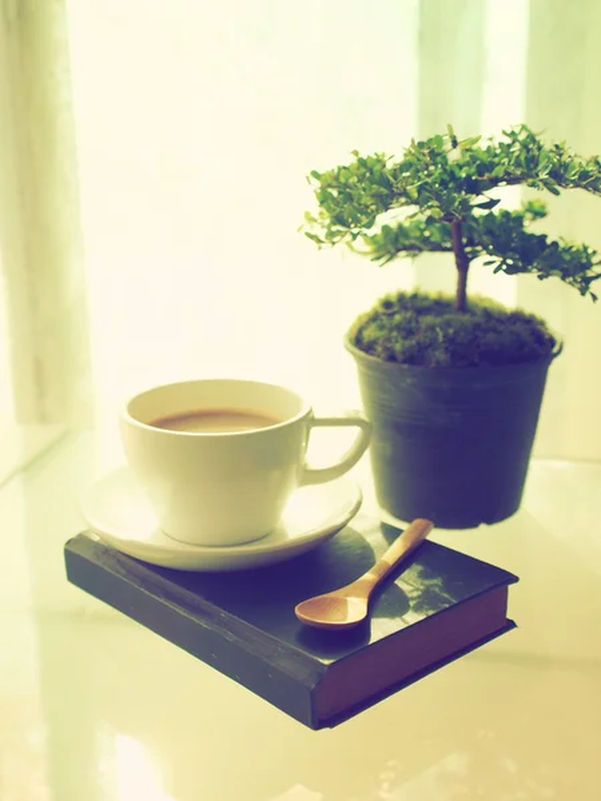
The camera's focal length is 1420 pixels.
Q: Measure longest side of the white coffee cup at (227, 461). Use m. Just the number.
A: 0.122
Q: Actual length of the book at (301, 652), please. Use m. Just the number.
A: 0.224
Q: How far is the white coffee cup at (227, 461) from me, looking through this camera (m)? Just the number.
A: 0.721
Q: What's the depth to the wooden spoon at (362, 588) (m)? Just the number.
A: 0.717
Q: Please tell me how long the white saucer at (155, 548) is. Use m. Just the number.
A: 0.145
